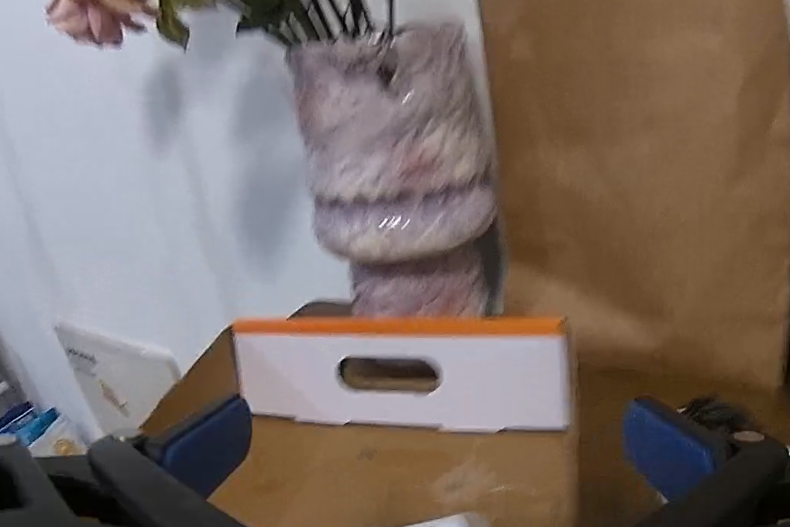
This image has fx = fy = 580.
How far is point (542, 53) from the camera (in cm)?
35.5
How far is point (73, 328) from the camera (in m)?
0.934
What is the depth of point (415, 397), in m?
0.353
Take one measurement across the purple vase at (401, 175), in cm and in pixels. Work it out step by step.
Actual span ≈ 12.7 cm
Edge pixels: (309, 190), (492, 162)
Span in pixels = √((492 - 309)² + (190 - 162)²) = 185 px
